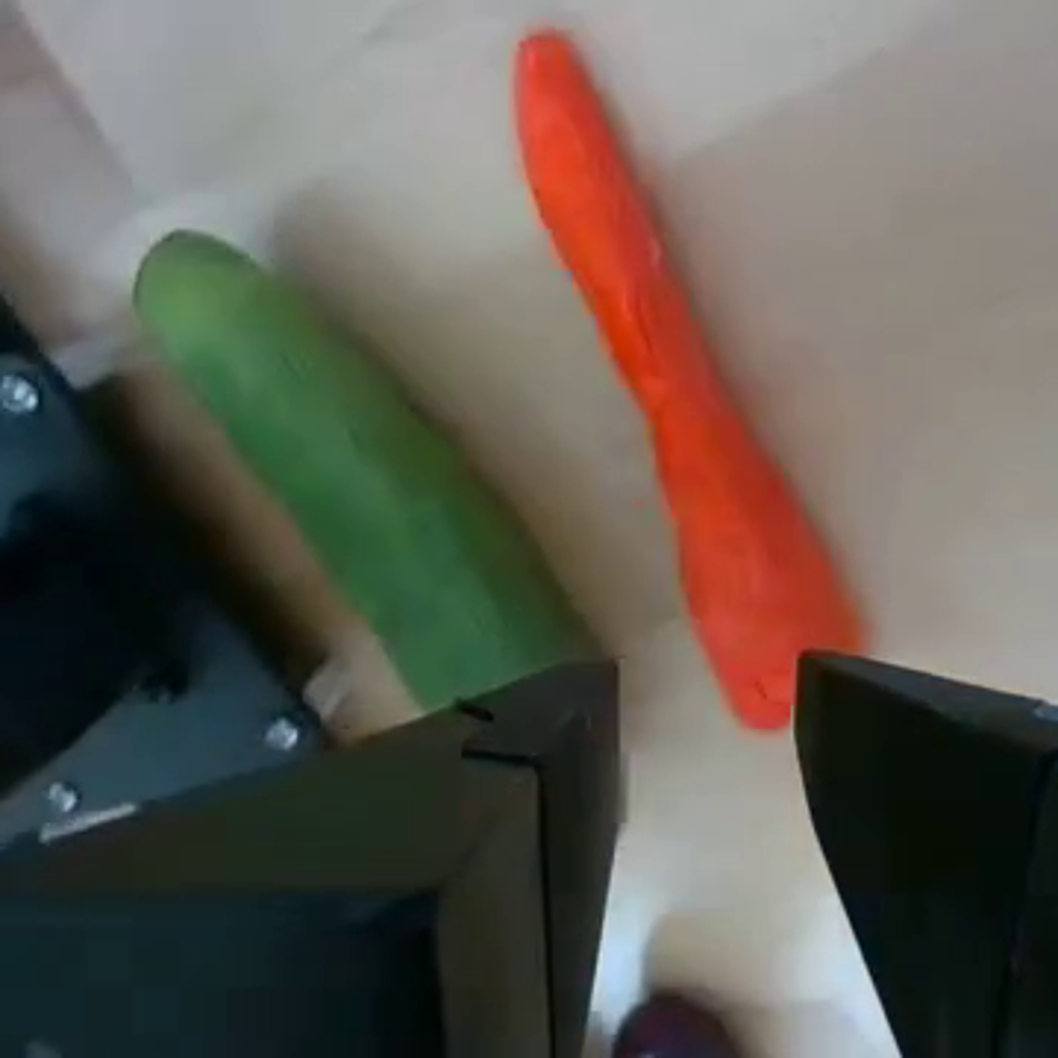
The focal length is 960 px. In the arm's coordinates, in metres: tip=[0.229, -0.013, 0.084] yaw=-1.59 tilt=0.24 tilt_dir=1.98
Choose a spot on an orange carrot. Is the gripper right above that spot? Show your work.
Orange carrot: pixel (674, 442)
Spot straight below the gripper: (765, 426)
Gap right in the picture ≈ -0.018 m
Gap up in the picture ≈ -0.001 m
Picture right, in the arm's axes = (cos(yaw), sin(yaw)) = (cos(-1.59), sin(-1.59)) = (-0.019, -1.000)
Picture up, in the arm's axes = (-sin(yaw), cos(yaw)) = (1.000, -0.019)
Move = gap right * picture right + gap up * picture up = -0.018 * (-0.019, -1.000) + (-0.001) * (1.000, -0.019) = (-0.001, 0.018) m
Goal = tip + move = (0.229, -0.013) + (-0.001, 0.018) = (0.228, 0.005) m
Length of the move = sqrt((-0.001)^2 + 0.018^2) = 0.018 m
Lined up (within 0.02 m)? 0.018 < 0.02, so yes
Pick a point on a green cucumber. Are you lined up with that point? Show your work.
Green cucumber: pixel (354, 483)
Spot straight below the gripper: (765, 426)
Gap right in the picture ≈ -0.085 m
Gap up in the picture ≈ -0.013 m
Picture right, in the arm's axes = (cos(yaw), sin(yaw)) = (cos(-1.59), sin(-1.59)) = (-0.019, -1.000)
Picture up, in the arm's axes = (-sin(yaw), cos(yaw)) = (1.000, -0.019)
Move = gap right * picture right + gap up * picture up = -0.085 * (-0.019, -1.000) + (-0.013) * (1.000, -0.019) = (-0.011, 0.085) m
Goal = tip + move = (0.229, -0.013) + (-0.011, 0.085) = (0.218, 0.072) m
Length of the move = sqrt((-0.011)^2 + 0.085^2) = 0.086 m
Lined up (within 0.02 m)? 0.086 >= 0.02, so no
